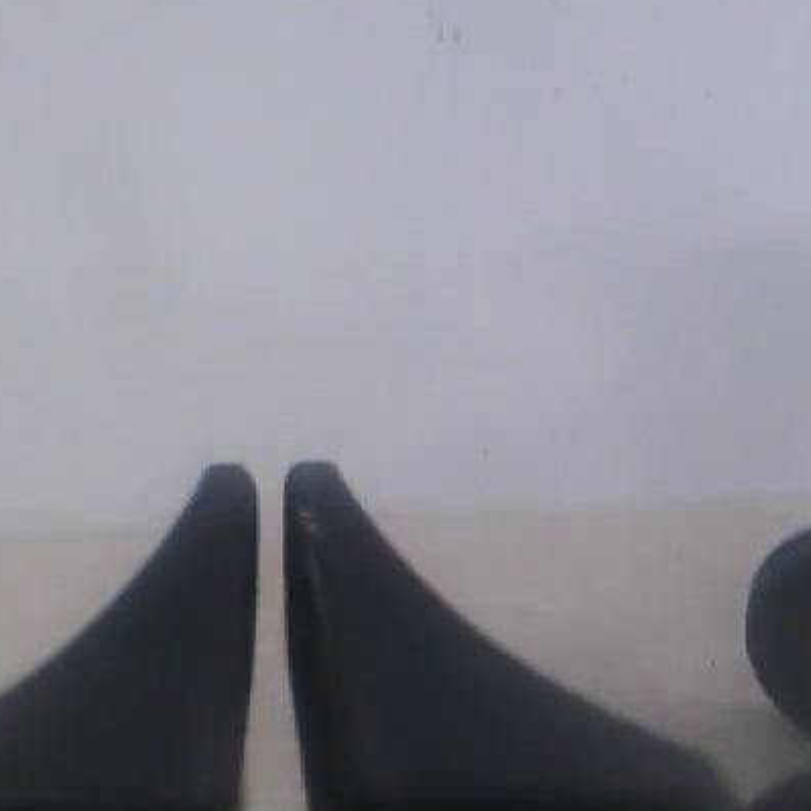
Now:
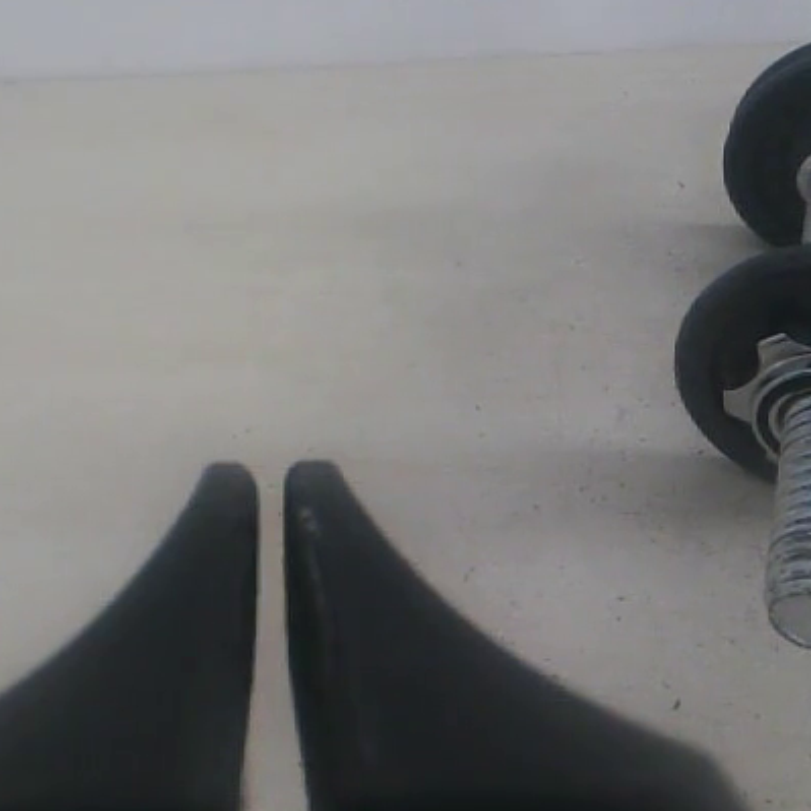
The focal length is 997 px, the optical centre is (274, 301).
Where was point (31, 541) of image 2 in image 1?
out of view
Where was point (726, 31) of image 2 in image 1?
[732, 490]
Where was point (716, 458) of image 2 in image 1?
out of view
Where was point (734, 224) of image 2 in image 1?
[769, 705]
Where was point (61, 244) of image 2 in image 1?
hidden
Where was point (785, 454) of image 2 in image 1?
out of view
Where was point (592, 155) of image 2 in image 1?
[619, 621]
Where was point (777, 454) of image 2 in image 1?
out of view
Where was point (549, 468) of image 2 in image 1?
out of view
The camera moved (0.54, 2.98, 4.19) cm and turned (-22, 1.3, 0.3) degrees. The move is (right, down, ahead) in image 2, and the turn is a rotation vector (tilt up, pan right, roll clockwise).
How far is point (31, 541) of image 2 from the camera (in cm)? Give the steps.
In image 1: out of view, so can't triangulate
Estimated depth ≈ 32.2 cm
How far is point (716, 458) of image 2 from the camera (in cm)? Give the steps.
In image 1: out of view, so can't triangulate
Estimated depth ≈ 33.2 cm
